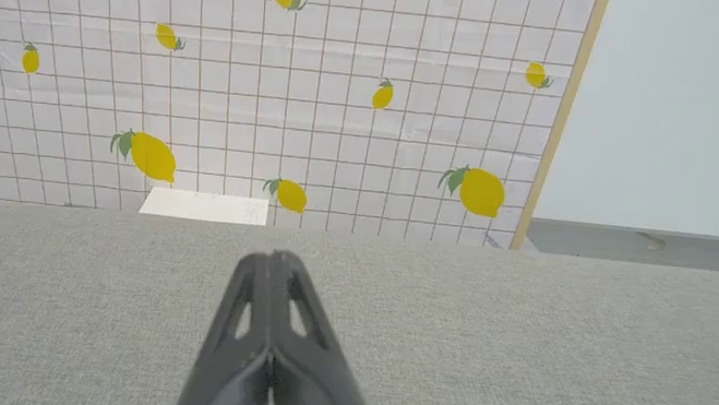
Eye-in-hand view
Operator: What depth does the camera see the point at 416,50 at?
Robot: 88.3 centimeters
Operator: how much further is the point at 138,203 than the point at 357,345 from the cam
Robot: 62.2 centimeters
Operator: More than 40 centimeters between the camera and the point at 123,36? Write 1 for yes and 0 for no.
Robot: 1
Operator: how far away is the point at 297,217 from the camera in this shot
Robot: 97.6 centimeters
